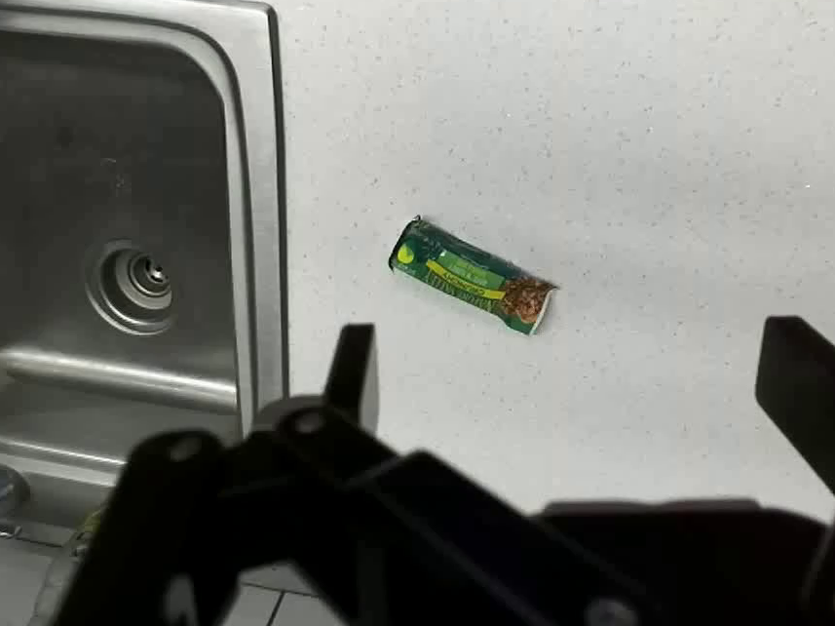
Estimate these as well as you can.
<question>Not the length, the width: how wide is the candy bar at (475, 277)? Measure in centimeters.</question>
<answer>4.3 cm</answer>
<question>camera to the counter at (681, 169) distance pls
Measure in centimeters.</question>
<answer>51.7 cm</answer>
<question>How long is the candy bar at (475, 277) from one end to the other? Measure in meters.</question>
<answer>0.130 m</answer>
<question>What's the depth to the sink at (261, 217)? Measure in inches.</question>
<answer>22.9 in</answer>
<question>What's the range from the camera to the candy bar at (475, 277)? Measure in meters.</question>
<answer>0.550 m</answer>
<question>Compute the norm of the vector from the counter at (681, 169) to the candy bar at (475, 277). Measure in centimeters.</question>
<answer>17.1 cm</answer>
